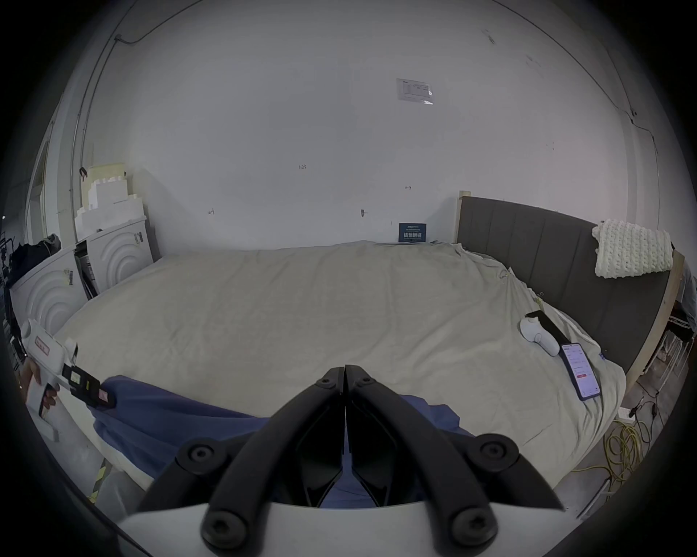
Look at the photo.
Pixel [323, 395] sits 7.5 cm from the camera.
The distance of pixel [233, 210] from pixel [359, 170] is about 79.9 cm.
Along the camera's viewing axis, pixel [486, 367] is 32.8 cm out.
